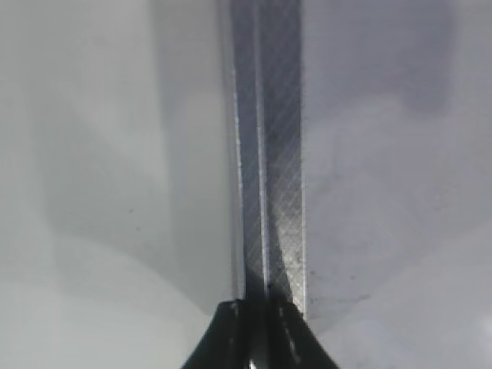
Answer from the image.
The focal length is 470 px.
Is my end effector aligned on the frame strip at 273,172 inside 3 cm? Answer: No.
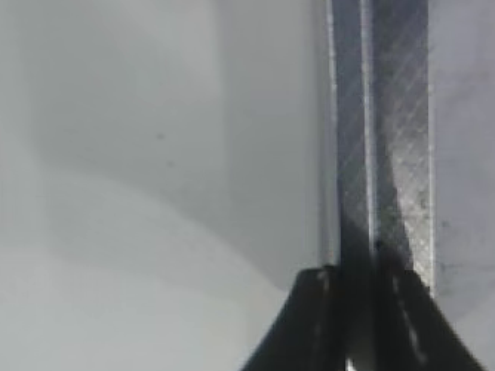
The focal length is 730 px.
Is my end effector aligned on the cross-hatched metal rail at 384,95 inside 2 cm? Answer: No.
